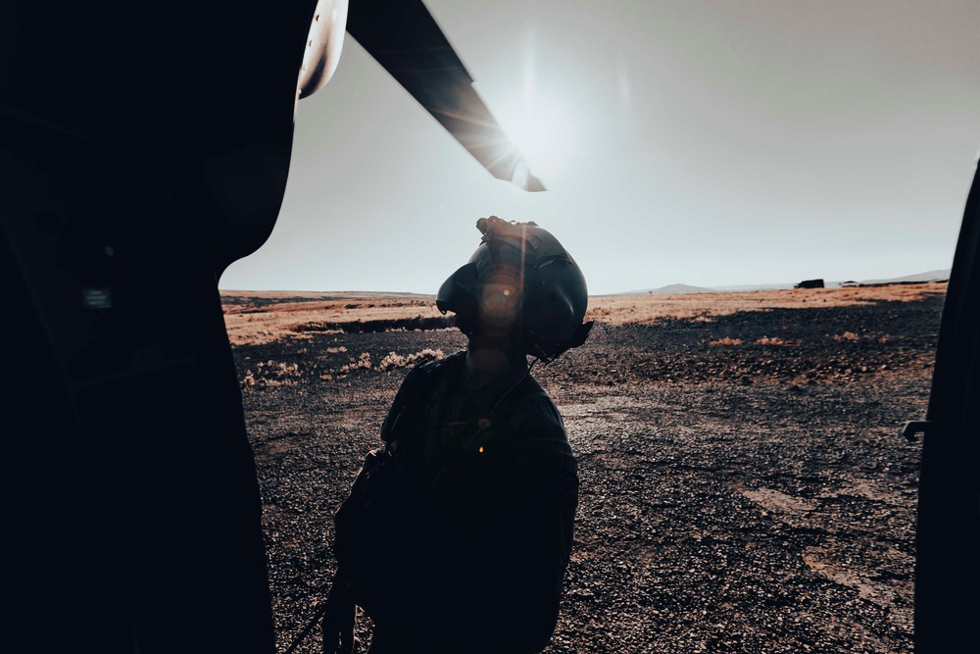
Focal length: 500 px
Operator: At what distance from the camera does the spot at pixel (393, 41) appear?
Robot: roughly 88.0 cm
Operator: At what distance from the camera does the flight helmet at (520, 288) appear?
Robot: roughly 98.3 cm
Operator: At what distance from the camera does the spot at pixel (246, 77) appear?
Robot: roughly 73.7 cm
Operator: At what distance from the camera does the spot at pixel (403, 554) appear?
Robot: roughly 92.5 cm
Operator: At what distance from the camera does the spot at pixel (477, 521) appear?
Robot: roughly 90.9 cm
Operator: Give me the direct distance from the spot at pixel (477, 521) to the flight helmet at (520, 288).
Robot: roughly 43.9 cm
